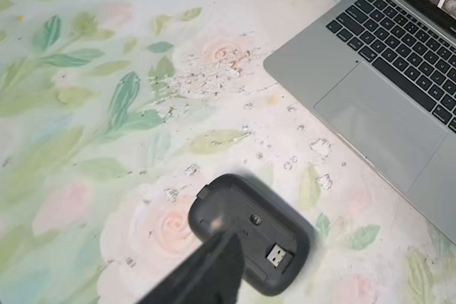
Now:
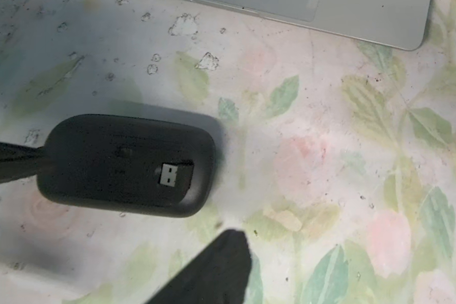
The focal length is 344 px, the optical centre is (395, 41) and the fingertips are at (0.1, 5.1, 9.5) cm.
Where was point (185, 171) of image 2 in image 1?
[287, 258]
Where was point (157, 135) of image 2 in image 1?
[281, 220]
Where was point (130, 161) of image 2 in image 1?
[255, 229]
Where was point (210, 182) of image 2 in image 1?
[294, 277]
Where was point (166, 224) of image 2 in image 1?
[242, 292]
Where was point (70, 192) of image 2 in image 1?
[206, 230]
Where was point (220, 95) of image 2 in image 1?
[322, 210]
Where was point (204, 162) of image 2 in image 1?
[300, 260]
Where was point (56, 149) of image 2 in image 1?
[217, 192]
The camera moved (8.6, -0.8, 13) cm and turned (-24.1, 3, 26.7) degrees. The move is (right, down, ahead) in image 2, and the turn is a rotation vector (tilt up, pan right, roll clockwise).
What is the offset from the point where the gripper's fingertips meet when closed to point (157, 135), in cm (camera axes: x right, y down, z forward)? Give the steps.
Same point in image 1: (281, 220)
Lens distortion: small
Corrected for the turn = (281, 220) rotated by (24.1, -3, -26.7) degrees = (329, 98)
Parallax in x = 329 - 157 = 172 px
Pixels from centre = 329 - 395 = -66 px
Depth = (focal length * move right - pixels from centre * move ahead) / parallax = (344 * 8.6 - (-66) * 13) / 172 = (2958.4 - (-858)) / 172 = 3816.4 / 172 = 22.2 cm
Right of the camera ≈ -15.5 cm
Down from the camera ≈ 5.7 cm
From the fingertips = (right, down, depth) - fingertips = (-15.5, 5.7, 22.2) - (0.1, 5.1, 9.5) = (-15.6, 0.6, 12.7) cm
Between the fingers? no
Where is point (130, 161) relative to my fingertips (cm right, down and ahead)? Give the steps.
Same point in image 1: (255, 229)
Lens distortion: small
Corrected for the turn = (255, 229) rotated by (24.1, -3, -26.7) degrees = (313, 113)
Parallax in x = 313 - 130 = 183 px
Pixels from centre = 313 - 395 = -82 px
Depth = (focal length * move right - pixels from centre * move ahead) / parallax = (344 * 8.6 - (-82) * 13) / 183 = (2958.4 - (-1066)) / 183 = 4024.4 / 183 = 22.0 cm
Right of the camera ≈ -17.1 cm
Down from the camera ≈ 7.2 cm
From the fingertips = (right, down, depth) - fingertips = (-17.1, 7.2, 22.0) - (0.1, 5.1, 9.5) = (-17.2, 2.1, 12.5) cm
Between the fingers? no
